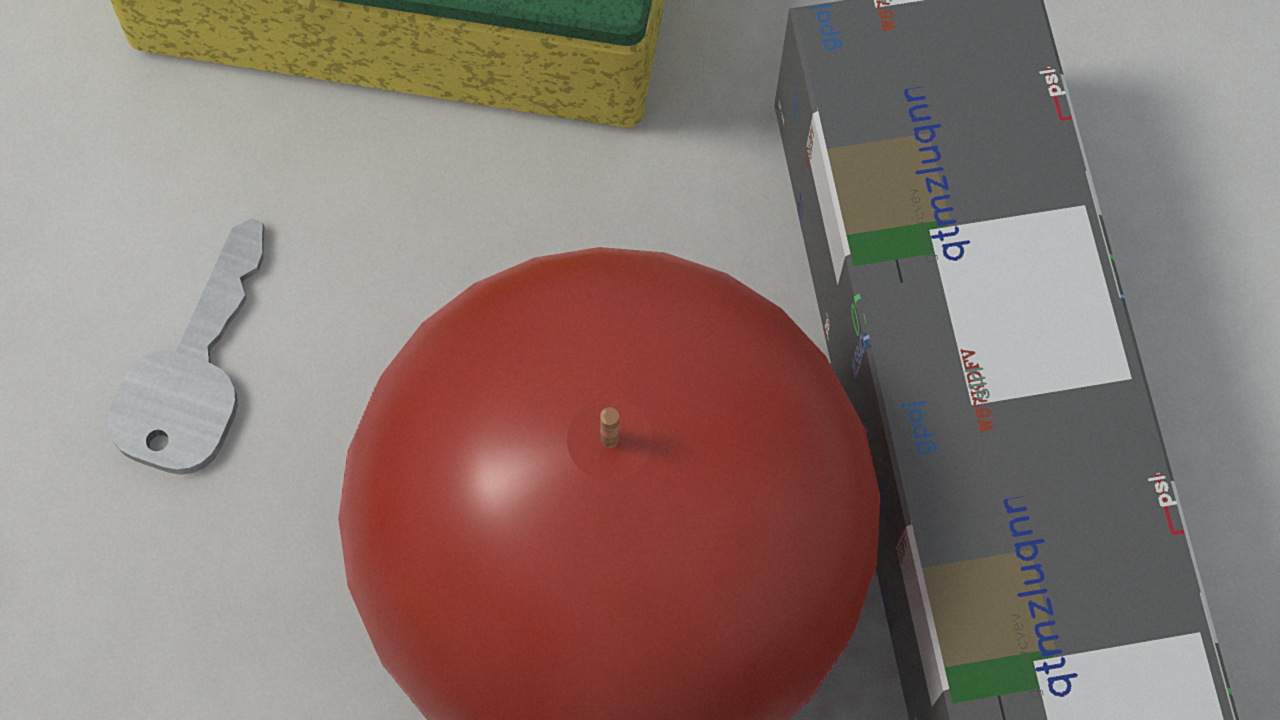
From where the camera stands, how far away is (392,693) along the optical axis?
36.7 centimetres

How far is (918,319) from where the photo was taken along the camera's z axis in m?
0.351

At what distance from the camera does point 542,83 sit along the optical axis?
0.391 metres

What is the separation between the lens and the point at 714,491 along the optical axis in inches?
11.88

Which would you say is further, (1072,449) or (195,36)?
(195,36)

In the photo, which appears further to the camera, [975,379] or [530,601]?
[975,379]

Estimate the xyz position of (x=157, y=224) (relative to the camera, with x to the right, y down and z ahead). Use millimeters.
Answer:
(-88, -25, 396)

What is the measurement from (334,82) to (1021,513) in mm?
155

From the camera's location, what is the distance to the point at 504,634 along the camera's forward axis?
0.992 feet

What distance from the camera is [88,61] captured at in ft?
1.337

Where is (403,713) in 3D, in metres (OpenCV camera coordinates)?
(-0.040, 0.060, 0.366)

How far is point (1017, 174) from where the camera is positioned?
1.180ft

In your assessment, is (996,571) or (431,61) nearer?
(996,571)

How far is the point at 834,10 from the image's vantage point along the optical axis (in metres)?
0.370

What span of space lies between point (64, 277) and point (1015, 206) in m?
0.170

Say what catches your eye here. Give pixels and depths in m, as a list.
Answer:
- key (187, 374): 0.383 m

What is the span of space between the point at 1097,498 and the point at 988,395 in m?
0.024
